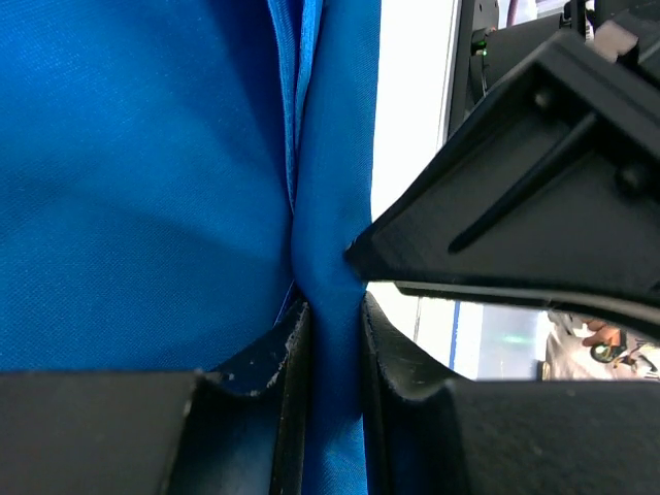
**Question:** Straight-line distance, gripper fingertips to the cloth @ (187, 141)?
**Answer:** 2.9 in.

